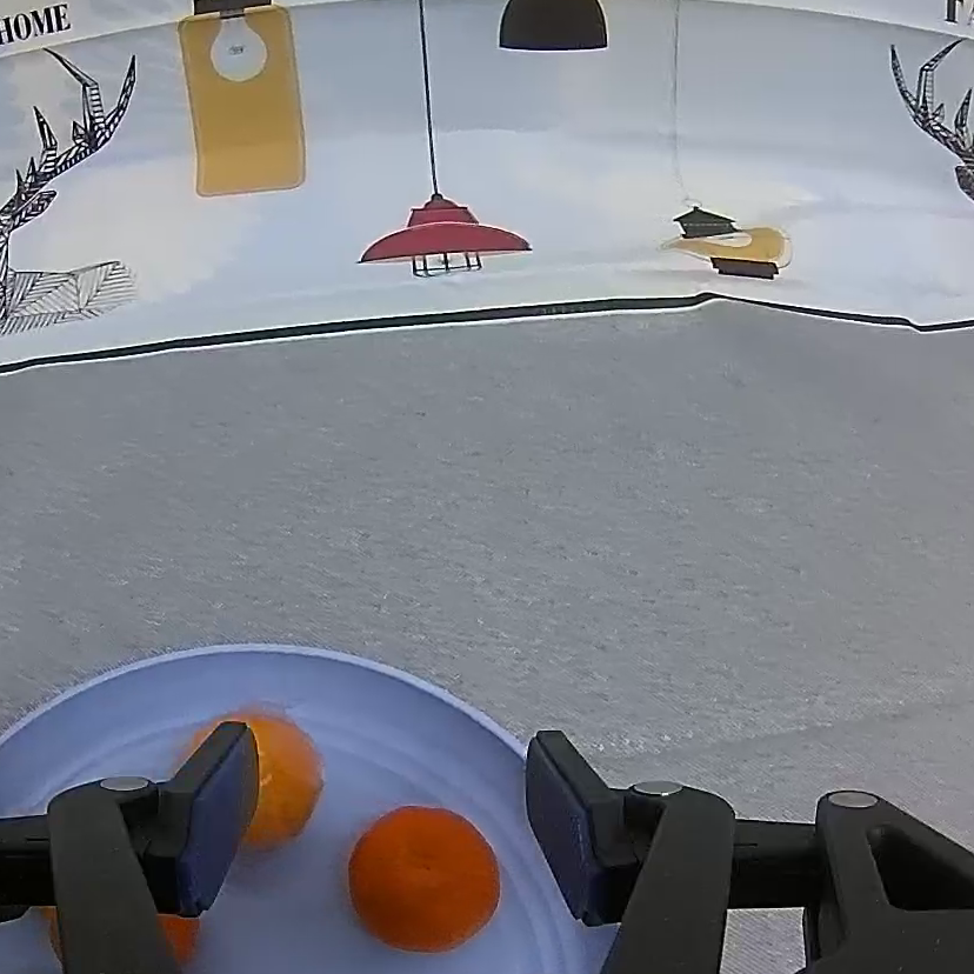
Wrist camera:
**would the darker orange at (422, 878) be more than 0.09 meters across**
no

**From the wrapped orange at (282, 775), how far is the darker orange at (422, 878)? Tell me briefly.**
Around 0.04 meters.

